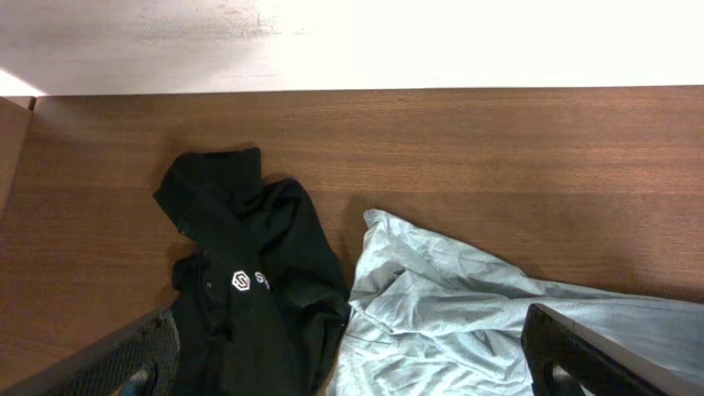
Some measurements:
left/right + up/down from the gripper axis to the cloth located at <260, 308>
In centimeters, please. Aligning the claw with the cloth located at <260, 308> in the end effector's frame takes 9.9 cm left and 20.1 cm down.
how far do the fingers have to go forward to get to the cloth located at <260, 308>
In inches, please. Moving straight along its axis, the tool tip reaches the level of the cloth located at <260, 308> after 8.6 in.
